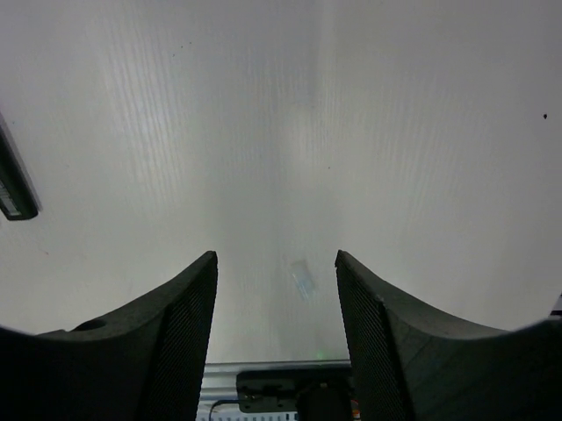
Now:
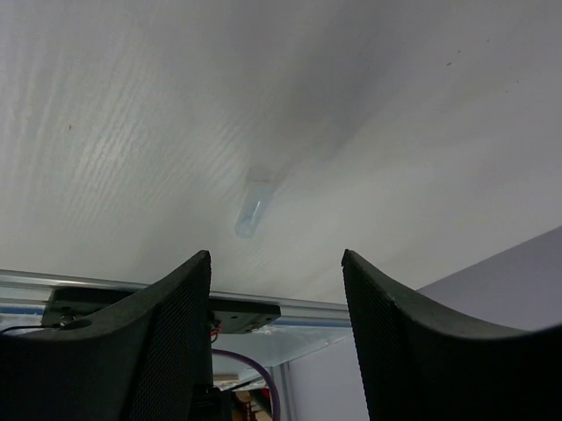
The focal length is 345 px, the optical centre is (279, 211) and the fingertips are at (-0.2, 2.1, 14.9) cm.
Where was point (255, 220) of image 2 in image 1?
[307, 286]
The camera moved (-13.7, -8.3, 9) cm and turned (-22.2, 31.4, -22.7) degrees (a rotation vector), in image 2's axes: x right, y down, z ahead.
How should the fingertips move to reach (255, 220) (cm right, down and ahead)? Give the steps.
Match in image 1: (307, 286)
Lens distortion: small
Corrected for the turn = (307, 286) rotated by (22.2, -31.4, 22.7) degrees = (101, 115)
Parallax in x = 101 - 255 = -154 px
Pixels from centre = 101 - 279 = -178 px
Depth = (focal length * move right - pixels from centre * move ahead) / parallax = (345 * (-13.7) - (-178) * 9) / (-154) = (-4726.5 - (-1602)) / (-154) = -3124.5 / (-154) = 20.3 cm
Right of the camera = (x - centre x) * depth / focal length = (255 - 279) * 20.3 / 345 = -1.4 cm
Down from the camera = (y - centre y) * depth / focal length = (220 - 211) * 20.3 / 345 = 0.5 cm
From the fingertips = (right, down, depth) - fingertips = (-1.4, 0.5, 20.3) - (-0.2, 2.1, 14.9) = (-1.2, -1.6, 5.4) cm
Between the fingers? no
